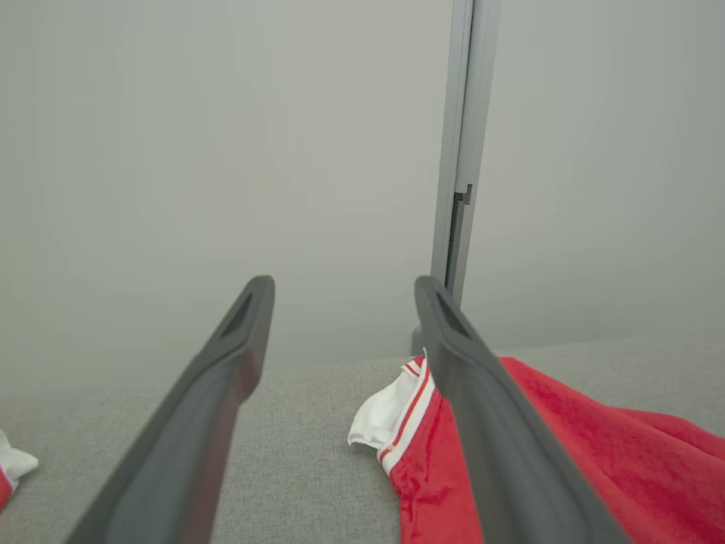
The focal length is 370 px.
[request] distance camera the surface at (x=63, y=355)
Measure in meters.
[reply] 0.617 meters
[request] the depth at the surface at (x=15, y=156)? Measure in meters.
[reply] 0.495 meters
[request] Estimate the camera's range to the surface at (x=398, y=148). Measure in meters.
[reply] 0.575 meters
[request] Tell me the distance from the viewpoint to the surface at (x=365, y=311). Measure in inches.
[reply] 26.4 inches
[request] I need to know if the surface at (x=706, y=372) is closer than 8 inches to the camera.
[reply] no
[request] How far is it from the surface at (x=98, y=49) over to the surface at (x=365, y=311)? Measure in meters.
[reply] 0.555 meters
